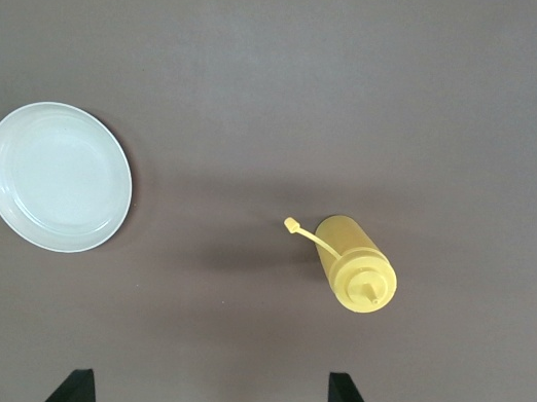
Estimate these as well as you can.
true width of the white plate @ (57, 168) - 199 mm
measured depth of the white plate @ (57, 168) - 537 mm
